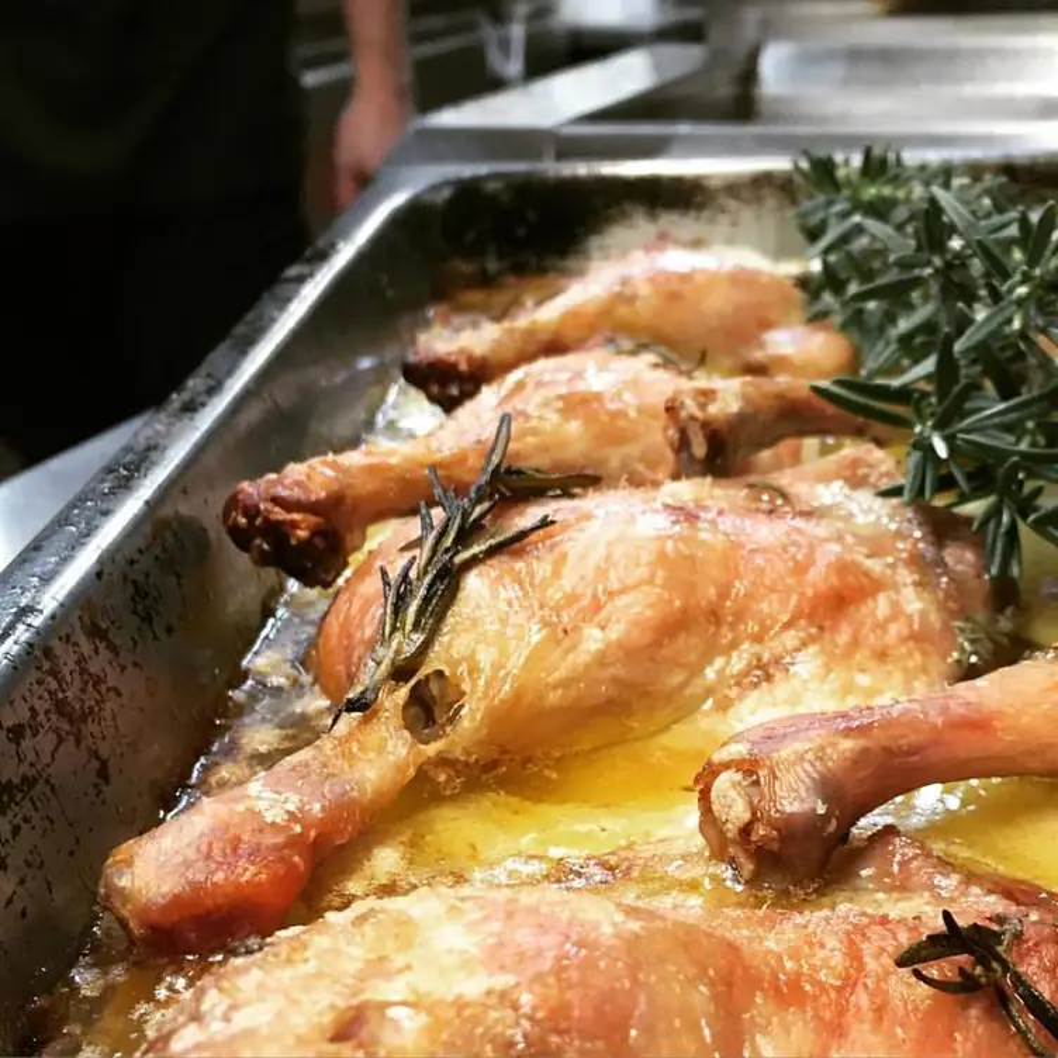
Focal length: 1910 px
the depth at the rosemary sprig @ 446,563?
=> Looks like 38.7cm.
